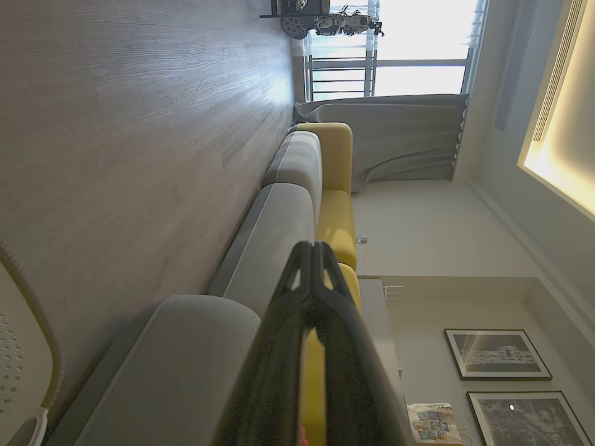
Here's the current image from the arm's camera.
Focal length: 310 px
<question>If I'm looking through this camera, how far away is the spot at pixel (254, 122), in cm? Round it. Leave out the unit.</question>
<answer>184</answer>
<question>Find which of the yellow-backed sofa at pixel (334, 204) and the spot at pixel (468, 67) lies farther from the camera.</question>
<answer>spot at pixel (468, 67)</answer>
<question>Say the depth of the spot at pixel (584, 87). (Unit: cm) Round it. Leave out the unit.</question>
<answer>251</answer>
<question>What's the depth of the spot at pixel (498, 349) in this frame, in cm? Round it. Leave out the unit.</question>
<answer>231</answer>
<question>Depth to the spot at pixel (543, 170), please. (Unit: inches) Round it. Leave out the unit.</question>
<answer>120</answer>
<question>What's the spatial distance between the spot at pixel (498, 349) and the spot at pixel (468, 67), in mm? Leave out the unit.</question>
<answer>3316</answer>
